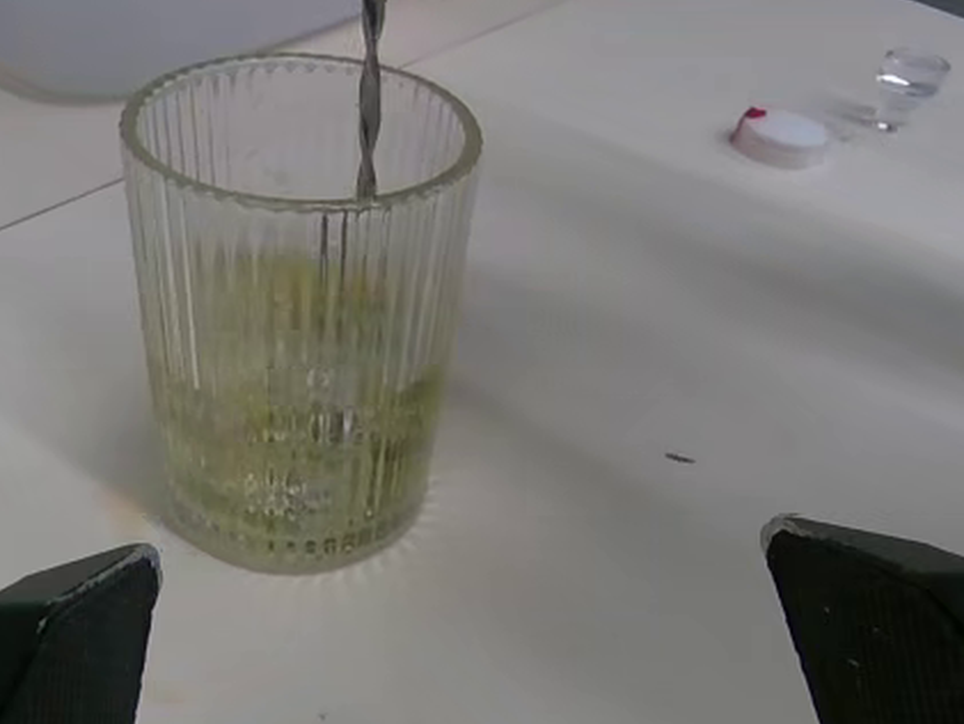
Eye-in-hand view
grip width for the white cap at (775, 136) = 3.9 centimetres
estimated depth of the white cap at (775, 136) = 39.2 centimetres
